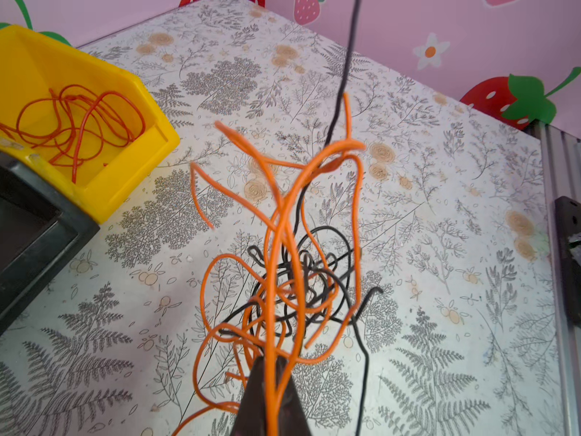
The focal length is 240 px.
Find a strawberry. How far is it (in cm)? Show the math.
Pixel: (512, 99)
Edge pixels: (520, 76), (526, 125)
Size in pixels = sqrt((526 - 520)^2 + (125 - 76)^2) = 49 px
Actual size: about 9.4 cm
Distance = focal length * actual size / size in pixels = 240 * 9.4 / 49 = 46.0 cm
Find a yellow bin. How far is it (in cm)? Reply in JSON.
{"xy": [2, 71], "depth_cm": 24.1}
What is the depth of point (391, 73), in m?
0.481
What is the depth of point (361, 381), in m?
0.209
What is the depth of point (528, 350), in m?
0.247
